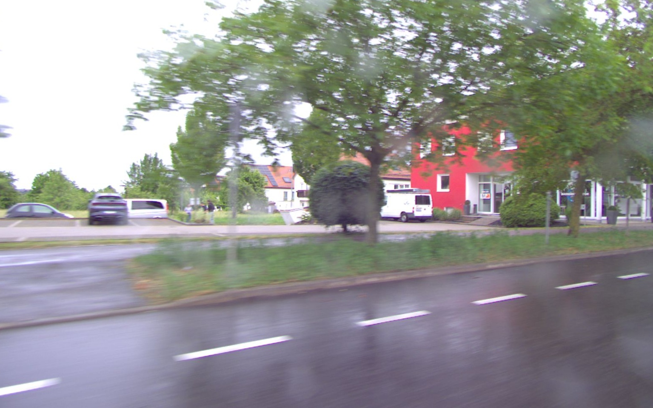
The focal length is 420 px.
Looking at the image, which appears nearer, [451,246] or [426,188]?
[451,246]

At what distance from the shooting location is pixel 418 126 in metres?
9.31

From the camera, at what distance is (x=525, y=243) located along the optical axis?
1055cm

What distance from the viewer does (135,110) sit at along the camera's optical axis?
25.4 ft

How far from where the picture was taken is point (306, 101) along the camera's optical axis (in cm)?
794

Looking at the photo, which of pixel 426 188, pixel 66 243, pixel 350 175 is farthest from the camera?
pixel 426 188

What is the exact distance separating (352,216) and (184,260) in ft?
25.2

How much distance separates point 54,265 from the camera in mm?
7052

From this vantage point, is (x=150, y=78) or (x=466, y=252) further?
(x=466, y=252)

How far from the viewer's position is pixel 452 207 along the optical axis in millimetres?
30525

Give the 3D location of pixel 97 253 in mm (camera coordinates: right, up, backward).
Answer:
(-4663, -967, -8280)

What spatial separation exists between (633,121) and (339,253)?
403 inches

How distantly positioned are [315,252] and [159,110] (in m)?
3.68

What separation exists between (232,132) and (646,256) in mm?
10117

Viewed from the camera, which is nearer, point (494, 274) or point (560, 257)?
point (494, 274)

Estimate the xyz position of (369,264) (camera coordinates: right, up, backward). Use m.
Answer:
(0.73, -0.99, -7.20)

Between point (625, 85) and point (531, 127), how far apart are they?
10.4ft

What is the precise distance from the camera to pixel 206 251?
7.75 m

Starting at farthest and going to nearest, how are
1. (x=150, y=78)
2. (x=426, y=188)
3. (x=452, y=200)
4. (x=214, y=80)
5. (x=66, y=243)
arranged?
(x=426, y=188) → (x=452, y=200) → (x=66, y=243) → (x=214, y=80) → (x=150, y=78)

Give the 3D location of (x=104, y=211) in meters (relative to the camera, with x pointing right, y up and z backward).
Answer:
(-10.59, -0.33, -19.38)

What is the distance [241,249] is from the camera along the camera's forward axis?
737cm

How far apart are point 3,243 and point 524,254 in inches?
456

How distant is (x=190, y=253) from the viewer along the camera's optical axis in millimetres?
7400
